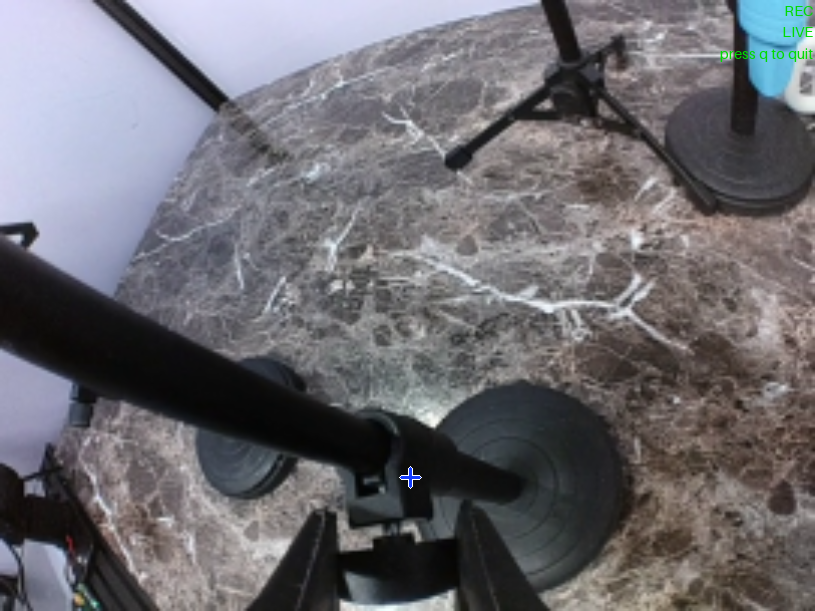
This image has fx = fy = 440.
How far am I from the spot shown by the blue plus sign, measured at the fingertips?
15 millimeters
